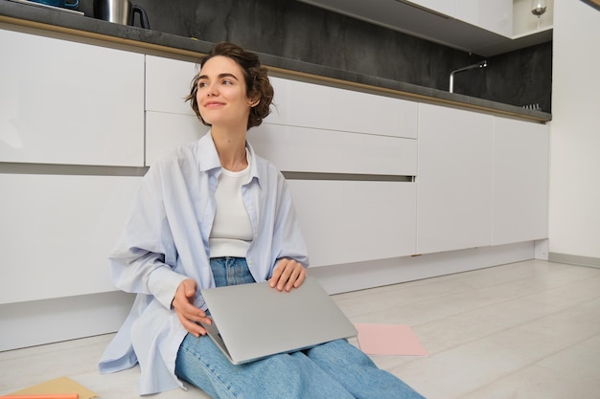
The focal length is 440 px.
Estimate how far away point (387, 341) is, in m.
1.396
